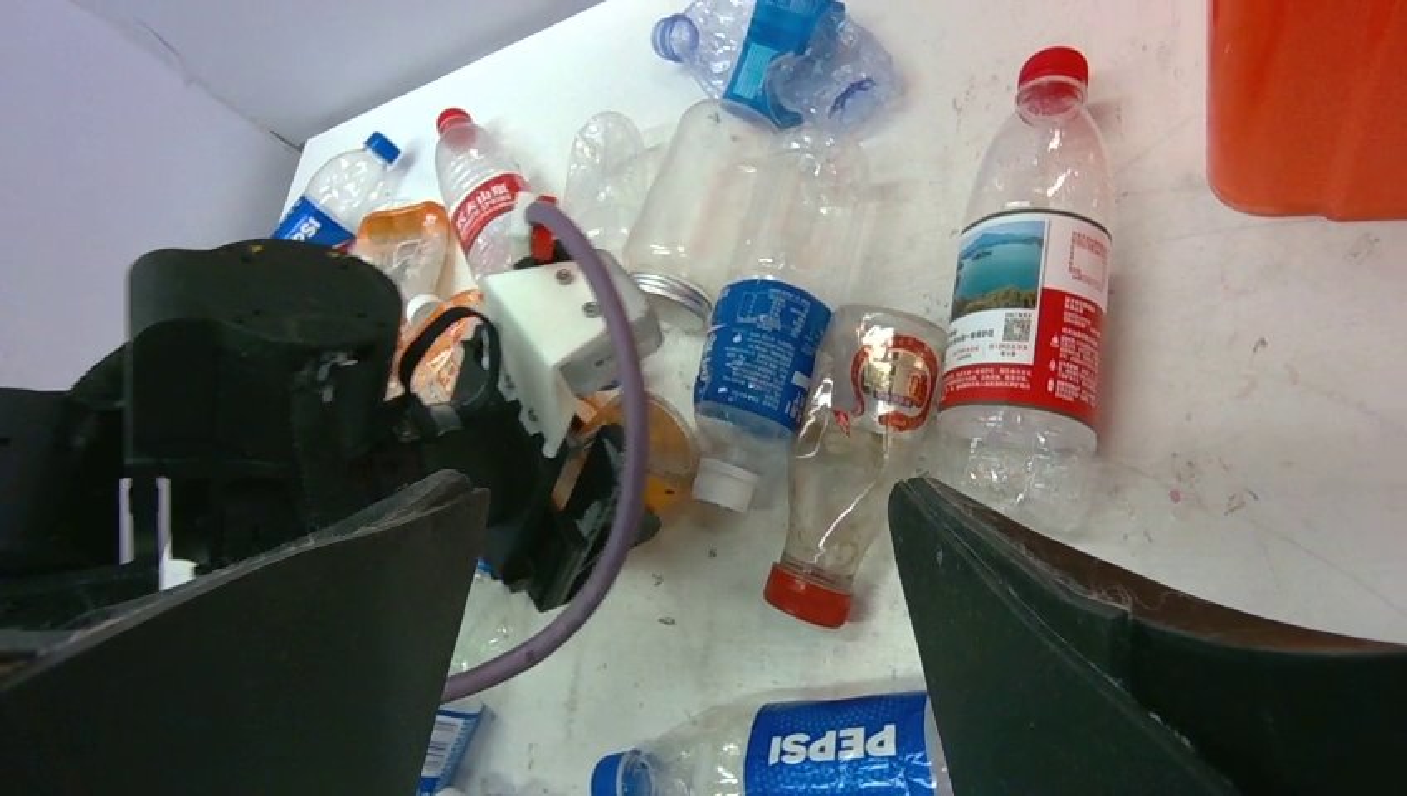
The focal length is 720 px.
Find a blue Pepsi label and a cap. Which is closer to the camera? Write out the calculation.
Blue Pepsi label: at (769, 315), depth ≈ 36.8 cm
Cap: at (803, 597), depth ≈ 32.6 cm
Comparison: 32.6 < 36.8
Closer: cap
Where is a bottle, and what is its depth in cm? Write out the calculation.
Location: (1017, 402)
Opposite edges: (957, 280), (1107, 292)
Size in pixels = sqrt((1107 - 957)^2 + (292 - 280)^2) = 150 px
Real size ≈ 6.2 cm
Distance = focal length * real size / size in pixels = 720 * 6.2 / 150 = 29.8 cm
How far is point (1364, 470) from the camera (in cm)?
27.0
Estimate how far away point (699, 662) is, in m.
0.378
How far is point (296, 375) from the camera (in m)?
0.201
